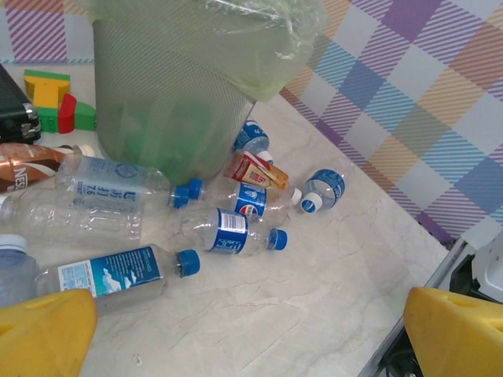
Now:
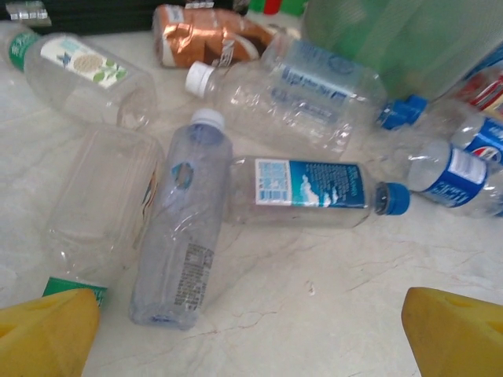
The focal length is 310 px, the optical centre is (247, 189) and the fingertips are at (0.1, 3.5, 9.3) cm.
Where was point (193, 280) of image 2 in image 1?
out of view
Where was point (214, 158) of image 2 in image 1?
[19, 277]
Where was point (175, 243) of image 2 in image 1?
out of view
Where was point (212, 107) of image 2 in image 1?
[11, 231]
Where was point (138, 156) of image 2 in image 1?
out of view
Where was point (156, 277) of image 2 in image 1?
out of view
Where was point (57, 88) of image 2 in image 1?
out of view
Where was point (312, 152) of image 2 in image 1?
[114, 245]
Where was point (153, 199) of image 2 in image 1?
out of view
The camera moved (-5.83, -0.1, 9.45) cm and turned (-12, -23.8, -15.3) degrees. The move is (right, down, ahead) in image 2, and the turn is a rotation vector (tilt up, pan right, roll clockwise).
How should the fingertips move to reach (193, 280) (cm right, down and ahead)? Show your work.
Same point in image 1: out of view, so can't triangulate
Depth ≈ 20.8 cm
Right of the camera = (x − centre x) × depth / focal length = (193 − 247) × 20.8 / 310 = -3.6 cm
Down from the camera = (y − centre y) × depth / focal length = (280 − 189) × 20.8 / 310 = 6.1 cm
From the fingertips = (right, down, depth) − fingertips = (-3.6, 6.1, 20.8) − (0.1, 3.5, 9.3) = (-3.7, 2.6, 11.5) cm
Is that point where the fingertips would close? no
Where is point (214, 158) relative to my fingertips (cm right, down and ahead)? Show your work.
Same point in image 1: (19, 277)
Lens distortion: too large to triangulate
Depth ≈ 25.7 cm
Right of the camera = (x − centre x) × depth / focal length = (214 − 247) × 25.7 / 310 = -2.7 cm
Down from the camera = (y − centre y) × depth / focal length = (158 − 189) × 25.7 / 310 = -2.6 cm
From the fingertips = (right, down, depth) − fingertips = (-2.7, -2.6, 25.7) − (0.1, 3.5, 9.3) = (-2.8, -6.1, 16.4) cm
Is that point where the fingertips would close? no
